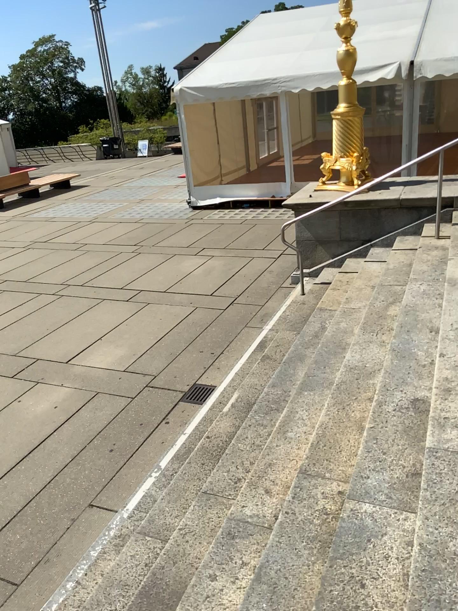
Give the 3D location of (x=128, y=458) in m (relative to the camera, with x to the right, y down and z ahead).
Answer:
(-0.75, 1.21, 3.85)

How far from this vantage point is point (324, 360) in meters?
3.84

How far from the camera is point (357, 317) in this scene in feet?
14.2

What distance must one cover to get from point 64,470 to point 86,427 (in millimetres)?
545

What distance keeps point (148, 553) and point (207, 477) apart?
0.58 meters

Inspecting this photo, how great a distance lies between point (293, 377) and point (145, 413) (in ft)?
4.65

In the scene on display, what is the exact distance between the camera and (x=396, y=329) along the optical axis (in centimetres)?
373

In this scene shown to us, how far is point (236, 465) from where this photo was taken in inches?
120

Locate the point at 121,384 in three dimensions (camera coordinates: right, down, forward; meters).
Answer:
(-1.05, 0.84, 5.00)

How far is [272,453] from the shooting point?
2.96 meters

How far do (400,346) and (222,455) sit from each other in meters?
1.39

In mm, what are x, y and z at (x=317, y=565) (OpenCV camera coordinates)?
(362, 1081, 2051)

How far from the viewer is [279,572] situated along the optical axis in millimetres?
2027

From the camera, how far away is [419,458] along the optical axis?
229 cm

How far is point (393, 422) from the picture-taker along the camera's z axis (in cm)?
259

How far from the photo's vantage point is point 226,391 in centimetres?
427

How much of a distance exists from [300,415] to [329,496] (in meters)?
0.88

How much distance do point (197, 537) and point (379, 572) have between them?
40.7 inches
